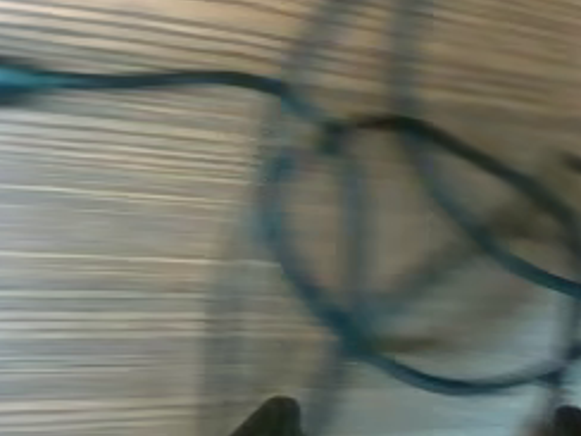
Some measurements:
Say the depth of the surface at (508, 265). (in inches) 8.4 inches
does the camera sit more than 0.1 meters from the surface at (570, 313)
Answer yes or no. yes
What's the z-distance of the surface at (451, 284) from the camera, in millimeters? 209 millimeters
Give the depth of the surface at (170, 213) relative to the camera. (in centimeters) 19.1 centimeters
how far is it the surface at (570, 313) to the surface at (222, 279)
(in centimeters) 10.1 centimeters
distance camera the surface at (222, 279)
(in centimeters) 19.6 centimeters
